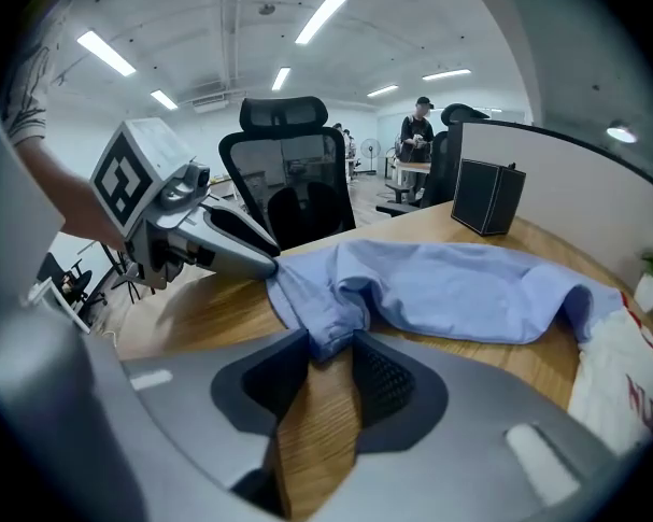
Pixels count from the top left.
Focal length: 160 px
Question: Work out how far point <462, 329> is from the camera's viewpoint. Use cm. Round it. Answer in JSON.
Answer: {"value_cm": 10}

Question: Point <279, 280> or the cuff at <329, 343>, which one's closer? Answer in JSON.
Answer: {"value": "cuff at <329, 343>"}

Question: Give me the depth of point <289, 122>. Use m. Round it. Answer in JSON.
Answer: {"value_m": 0.52}

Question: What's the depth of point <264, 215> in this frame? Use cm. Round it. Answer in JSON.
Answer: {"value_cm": 58}

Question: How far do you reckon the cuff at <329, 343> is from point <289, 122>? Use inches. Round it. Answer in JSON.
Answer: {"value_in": 30}

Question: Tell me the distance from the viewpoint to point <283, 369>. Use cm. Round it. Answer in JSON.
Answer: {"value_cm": 8}

